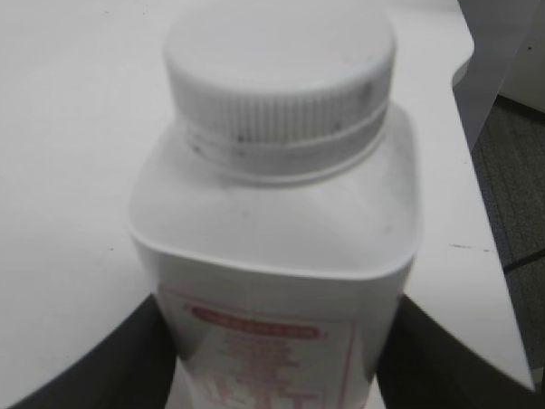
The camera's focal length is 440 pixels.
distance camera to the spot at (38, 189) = 20.3cm
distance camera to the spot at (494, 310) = 16.9cm
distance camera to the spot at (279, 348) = 9.3cm
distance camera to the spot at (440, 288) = 17.5cm
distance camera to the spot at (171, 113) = 24.3cm
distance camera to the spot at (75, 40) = 29.2cm
